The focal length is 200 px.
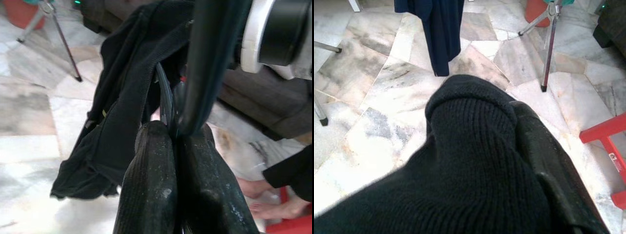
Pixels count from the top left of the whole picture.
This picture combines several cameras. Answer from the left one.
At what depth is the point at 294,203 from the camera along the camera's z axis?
3.107ft

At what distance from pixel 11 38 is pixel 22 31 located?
0.095 m

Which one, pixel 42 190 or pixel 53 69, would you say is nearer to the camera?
pixel 42 190

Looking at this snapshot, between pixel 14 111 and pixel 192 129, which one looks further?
pixel 14 111

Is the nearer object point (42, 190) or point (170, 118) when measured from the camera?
point (170, 118)

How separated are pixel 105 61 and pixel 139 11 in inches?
3.51

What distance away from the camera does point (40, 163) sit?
31.32 inches

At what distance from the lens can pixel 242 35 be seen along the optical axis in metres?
0.148

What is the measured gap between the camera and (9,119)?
2.772ft

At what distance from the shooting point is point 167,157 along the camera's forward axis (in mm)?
62

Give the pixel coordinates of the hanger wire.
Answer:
[165, 100]

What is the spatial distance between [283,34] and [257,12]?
0.94 inches

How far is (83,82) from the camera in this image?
3.686 ft

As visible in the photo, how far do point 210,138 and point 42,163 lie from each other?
2.944 ft

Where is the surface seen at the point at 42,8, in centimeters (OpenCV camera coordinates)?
(-52.9, -49.1, 89.8)

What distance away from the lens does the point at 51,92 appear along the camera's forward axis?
1002mm

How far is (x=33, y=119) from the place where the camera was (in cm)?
88.3

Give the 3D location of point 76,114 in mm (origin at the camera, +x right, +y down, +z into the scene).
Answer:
(-411, -6, 989)
